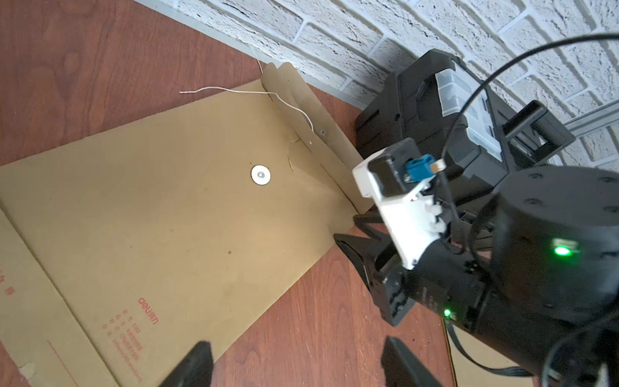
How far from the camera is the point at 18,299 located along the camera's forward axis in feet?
0.64

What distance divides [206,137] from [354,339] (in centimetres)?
31.8

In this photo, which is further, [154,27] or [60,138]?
[154,27]

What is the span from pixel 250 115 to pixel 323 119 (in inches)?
4.42

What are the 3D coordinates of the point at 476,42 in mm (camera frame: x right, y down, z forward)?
(296, -250, 473)

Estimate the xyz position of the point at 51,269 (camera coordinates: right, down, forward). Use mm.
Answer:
(-224, 62, 210)

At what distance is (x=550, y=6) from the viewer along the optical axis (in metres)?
0.42

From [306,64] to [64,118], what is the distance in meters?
0.38

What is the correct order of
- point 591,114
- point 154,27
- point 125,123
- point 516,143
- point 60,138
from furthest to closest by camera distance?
point 591,114 → point 516,143 → point 154,27 → point 125,123 → point 60,138

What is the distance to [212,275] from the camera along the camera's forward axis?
0.26 meters

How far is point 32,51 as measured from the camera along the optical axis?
0.26 meters

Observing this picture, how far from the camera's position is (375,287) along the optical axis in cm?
27.2

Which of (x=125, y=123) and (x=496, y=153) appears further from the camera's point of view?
(x=496, y=153)

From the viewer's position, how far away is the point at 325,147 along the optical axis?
386 mm

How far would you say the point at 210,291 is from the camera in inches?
10.01

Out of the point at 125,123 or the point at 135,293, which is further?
the point at 125,123

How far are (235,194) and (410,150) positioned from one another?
0.20m

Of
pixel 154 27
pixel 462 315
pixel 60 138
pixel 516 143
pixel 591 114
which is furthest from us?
pixel 591 114

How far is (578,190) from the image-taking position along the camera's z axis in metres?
0.15

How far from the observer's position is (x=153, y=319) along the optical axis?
0.745 feet

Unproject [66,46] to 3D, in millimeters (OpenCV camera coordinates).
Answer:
(-268, -151, 276)

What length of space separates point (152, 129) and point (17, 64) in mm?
127

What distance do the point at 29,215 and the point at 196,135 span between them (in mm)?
167
